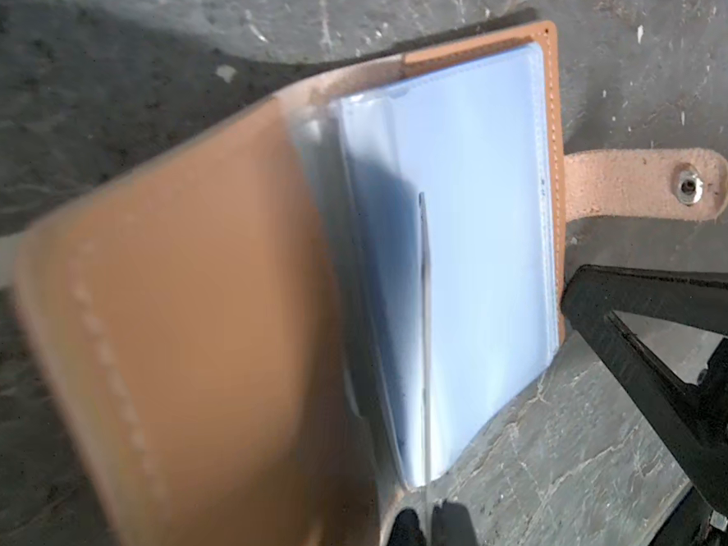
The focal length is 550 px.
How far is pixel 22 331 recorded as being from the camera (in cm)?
9.3

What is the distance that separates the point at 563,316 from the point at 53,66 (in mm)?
159

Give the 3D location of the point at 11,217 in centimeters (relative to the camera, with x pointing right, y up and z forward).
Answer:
(-5.2, 0.8, 8.9)

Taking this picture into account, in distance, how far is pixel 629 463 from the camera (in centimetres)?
26.0

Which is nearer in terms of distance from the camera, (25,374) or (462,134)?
(25,374)

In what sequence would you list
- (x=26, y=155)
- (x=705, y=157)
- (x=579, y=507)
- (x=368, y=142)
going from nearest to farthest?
(x=26, y=155) < (x=368, y=142) < (x=705, y=157) < (x=579, y=507)

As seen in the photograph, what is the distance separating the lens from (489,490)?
186 millimetres

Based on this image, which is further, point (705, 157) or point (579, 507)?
point (579, 507)

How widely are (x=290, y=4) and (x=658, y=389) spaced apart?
15.4cm

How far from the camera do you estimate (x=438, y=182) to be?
129mm

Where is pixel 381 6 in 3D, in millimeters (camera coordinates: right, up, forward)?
(4, 56, 120)

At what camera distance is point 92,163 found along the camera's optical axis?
94mm

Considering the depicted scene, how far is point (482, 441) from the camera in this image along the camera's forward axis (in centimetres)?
17.8

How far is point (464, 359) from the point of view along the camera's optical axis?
14.9 centimetres

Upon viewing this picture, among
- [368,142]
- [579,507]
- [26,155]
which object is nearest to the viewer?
[26,155]

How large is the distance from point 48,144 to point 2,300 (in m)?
0.02

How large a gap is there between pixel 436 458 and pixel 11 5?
0.415 ft

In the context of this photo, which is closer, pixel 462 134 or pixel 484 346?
pixel 462 134

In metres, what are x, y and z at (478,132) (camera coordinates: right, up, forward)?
(0.029, 0.033, 0.135)

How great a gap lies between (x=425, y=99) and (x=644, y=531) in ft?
0.90

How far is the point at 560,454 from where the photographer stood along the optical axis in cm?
21.4

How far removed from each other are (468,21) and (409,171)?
0.150ft

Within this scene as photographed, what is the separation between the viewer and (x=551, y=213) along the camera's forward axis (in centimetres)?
16.1
